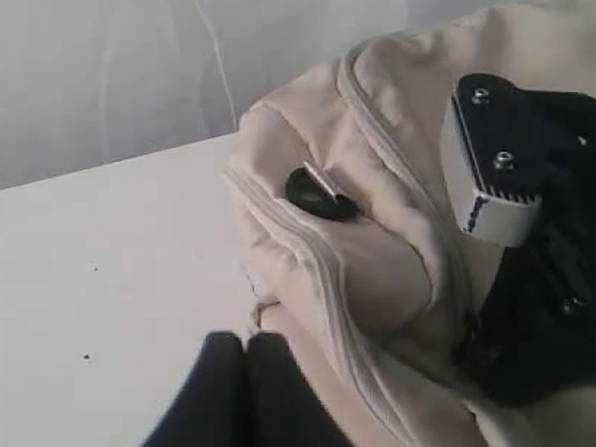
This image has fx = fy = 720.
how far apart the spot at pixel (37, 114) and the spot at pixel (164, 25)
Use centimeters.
17.1 centimeters

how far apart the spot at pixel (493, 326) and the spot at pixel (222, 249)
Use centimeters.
30.8 centimeters

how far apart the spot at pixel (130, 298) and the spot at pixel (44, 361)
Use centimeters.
8.0 centimeters

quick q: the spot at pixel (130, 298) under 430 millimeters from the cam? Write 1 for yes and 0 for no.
0

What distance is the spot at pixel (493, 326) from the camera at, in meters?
0.330 meters

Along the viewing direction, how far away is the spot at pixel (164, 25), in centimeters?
74.8 centimeters

